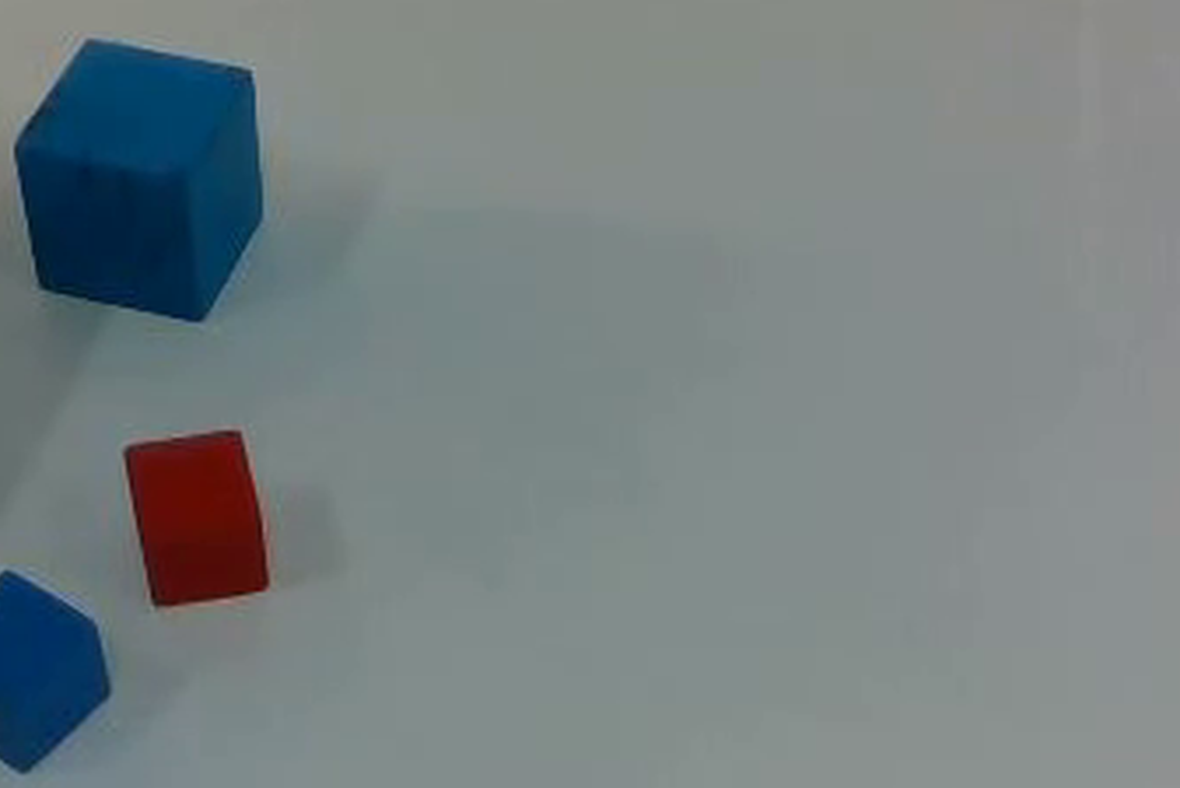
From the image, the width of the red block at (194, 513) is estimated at 29 millimeters.
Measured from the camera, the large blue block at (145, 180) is 559 millimeters away.
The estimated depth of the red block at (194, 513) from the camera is 505 millimeters.
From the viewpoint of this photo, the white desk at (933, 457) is 547 millimeters away.
